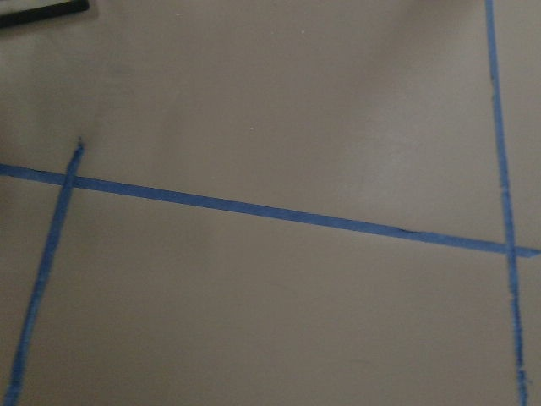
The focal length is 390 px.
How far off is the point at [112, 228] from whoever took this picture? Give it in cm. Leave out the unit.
32.8
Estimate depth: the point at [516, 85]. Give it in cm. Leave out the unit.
42.6
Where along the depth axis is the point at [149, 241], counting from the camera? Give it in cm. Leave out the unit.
32.9
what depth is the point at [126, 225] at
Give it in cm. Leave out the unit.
33.1
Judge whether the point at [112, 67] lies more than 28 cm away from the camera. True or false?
true
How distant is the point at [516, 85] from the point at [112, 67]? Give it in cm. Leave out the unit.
41.9
